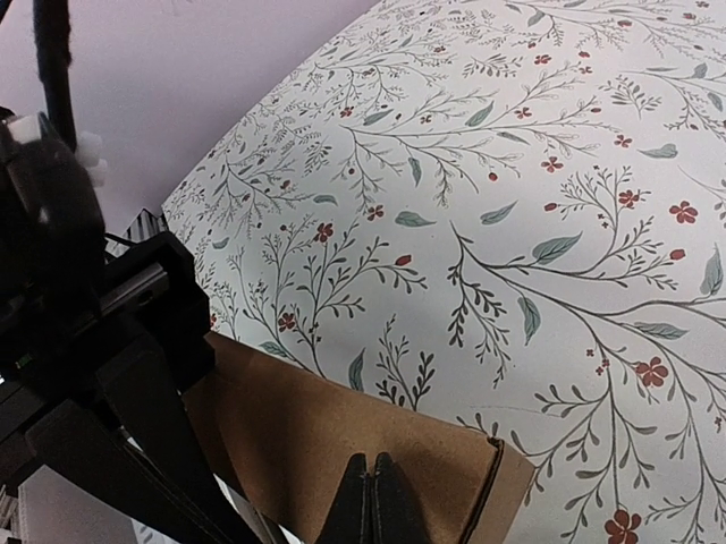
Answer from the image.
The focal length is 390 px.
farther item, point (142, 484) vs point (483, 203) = point (483, 203)
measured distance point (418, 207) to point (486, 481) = 208 mm
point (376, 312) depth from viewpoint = 242 mm
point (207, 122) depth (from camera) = 563 mm
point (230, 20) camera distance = 494 mm
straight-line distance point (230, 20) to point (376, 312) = 532 mm
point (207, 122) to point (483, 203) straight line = 502 mm
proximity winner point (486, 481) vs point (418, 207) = point (486, 481)
